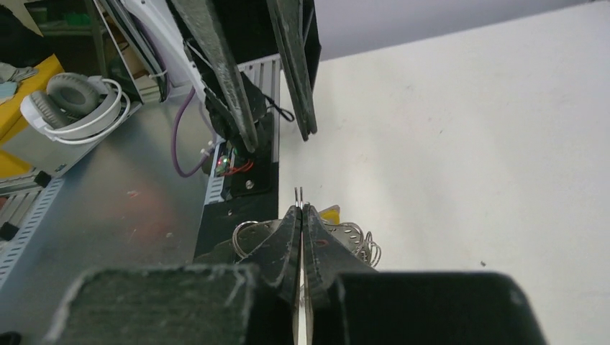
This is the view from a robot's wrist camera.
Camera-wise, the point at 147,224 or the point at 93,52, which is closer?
The point at 147,224
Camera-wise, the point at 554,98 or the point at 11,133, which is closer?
The point at 554,98
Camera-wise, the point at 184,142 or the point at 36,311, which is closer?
The point at 36,311
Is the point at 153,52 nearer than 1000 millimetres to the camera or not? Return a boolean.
True
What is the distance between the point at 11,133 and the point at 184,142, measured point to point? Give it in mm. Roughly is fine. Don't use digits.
One thousand nine hundred two millimetres
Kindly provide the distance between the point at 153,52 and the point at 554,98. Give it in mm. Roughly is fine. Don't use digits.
Seven hundred ninety-nine millimetres
